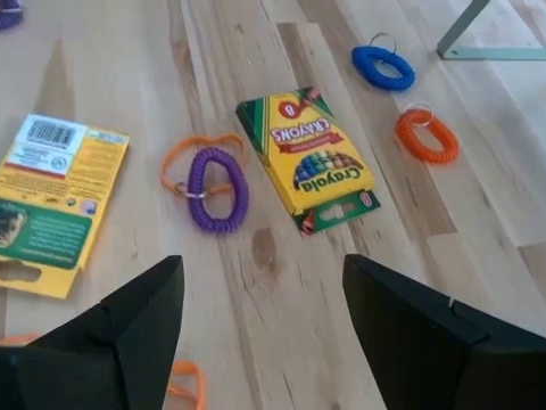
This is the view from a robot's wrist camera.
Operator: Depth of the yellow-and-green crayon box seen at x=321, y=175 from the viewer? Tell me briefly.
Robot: Close to 10.5 inches.
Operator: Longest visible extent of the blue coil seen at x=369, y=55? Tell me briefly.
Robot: 2.4 inches.
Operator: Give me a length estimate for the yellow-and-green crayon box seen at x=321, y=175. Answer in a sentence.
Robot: I make the yellow-and-green crayon box seen at x=321, y=175 about 4.4 inches.
